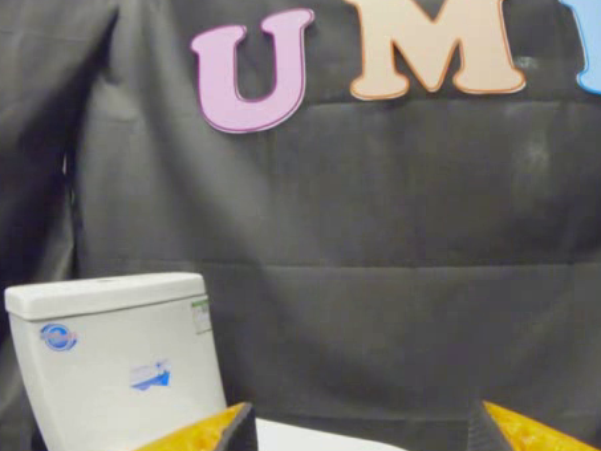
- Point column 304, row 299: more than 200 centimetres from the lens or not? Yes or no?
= No
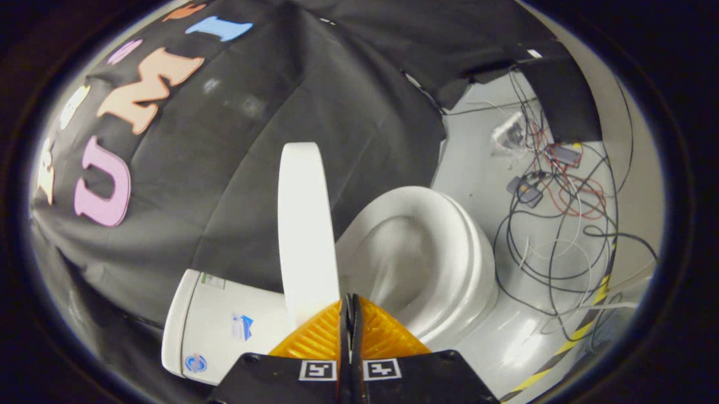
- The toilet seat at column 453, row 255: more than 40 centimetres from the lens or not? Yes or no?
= No
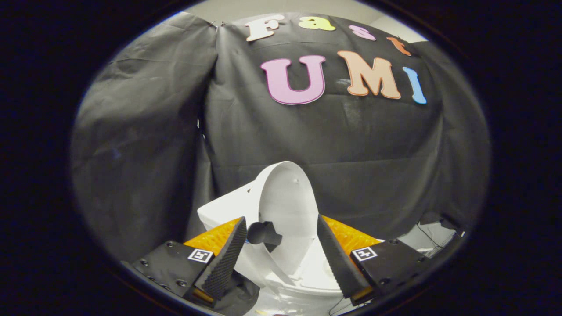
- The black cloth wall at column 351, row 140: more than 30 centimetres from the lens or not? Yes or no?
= Yes
